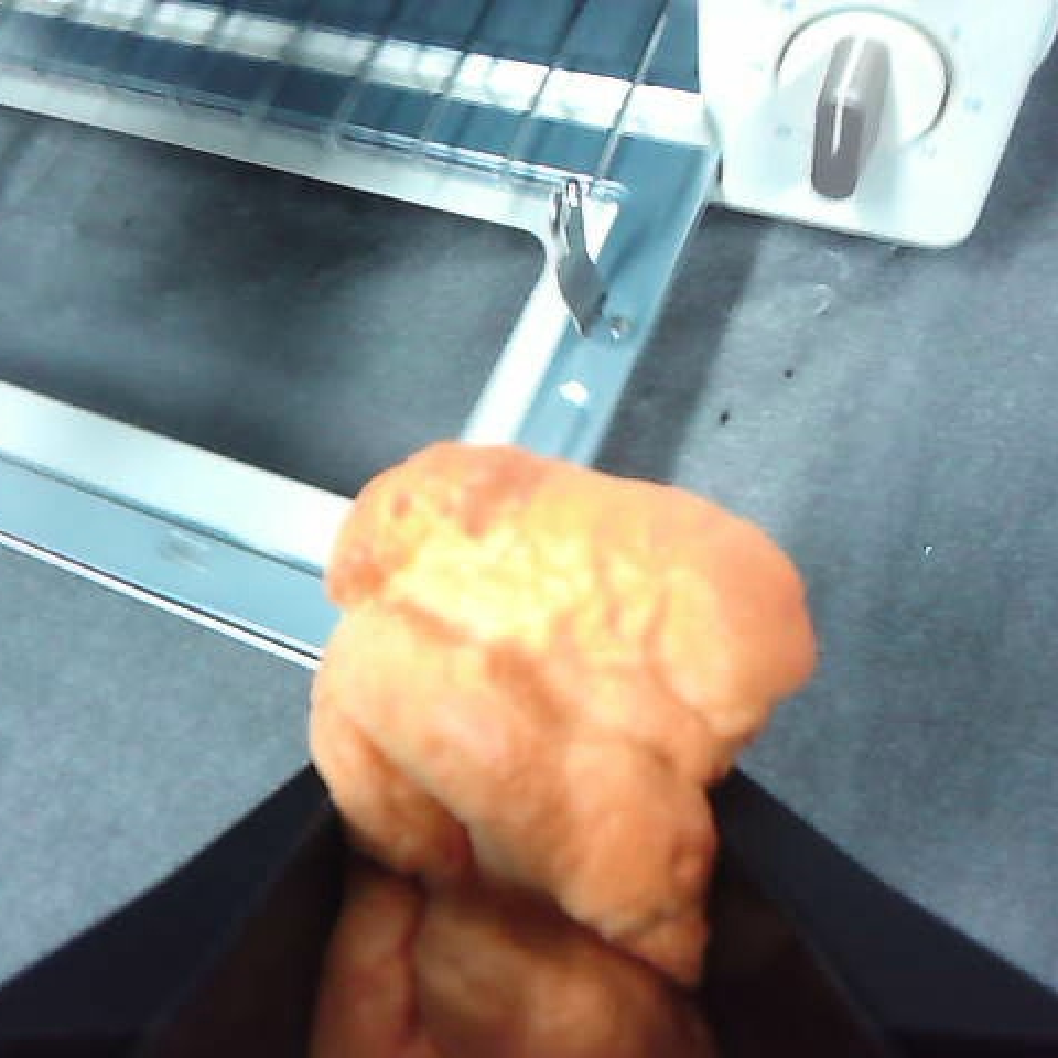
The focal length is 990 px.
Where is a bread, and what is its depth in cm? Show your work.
Position in the image: (552, 660)
Opposite edges: (311, 750), (739, 750)
Span in pixels = 739 - 311 = 428 px
Physical span ~ 4.1 cm
Distance from the camera = focal length * physical span / span in pixels = 990 * 4.1 / 428 = 9.5 cm
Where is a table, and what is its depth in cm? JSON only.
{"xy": [981, 554], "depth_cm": 25.4}
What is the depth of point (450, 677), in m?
0.088
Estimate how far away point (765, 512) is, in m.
0.268
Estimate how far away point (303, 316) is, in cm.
31.8
